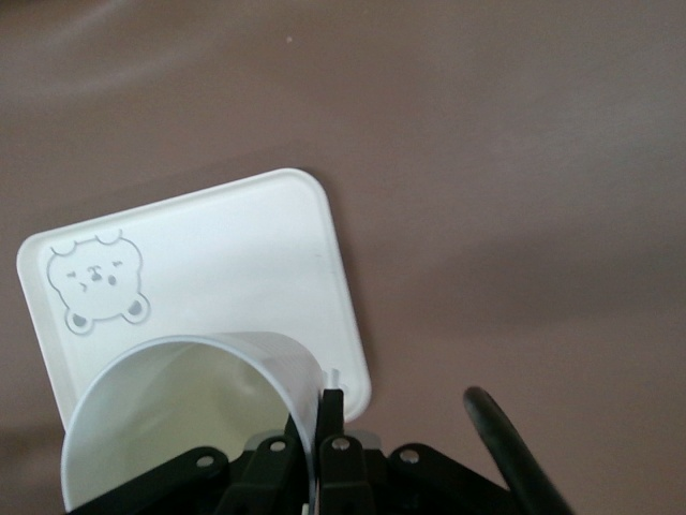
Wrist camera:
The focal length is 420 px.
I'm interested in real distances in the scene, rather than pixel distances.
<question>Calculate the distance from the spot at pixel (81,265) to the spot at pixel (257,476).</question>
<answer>Around 374 millimeters</answer>
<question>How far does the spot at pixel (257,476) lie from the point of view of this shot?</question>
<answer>Around 100 millimeters</answer>
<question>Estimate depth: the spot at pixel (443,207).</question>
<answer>Around 331 millimeters</answer>
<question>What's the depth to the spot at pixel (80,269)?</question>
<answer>Around 392 millimeters</answer>
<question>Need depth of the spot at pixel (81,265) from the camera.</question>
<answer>Around 391 millimeters</answer>
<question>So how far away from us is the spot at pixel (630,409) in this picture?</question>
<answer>Around 325 millimeters</answer>
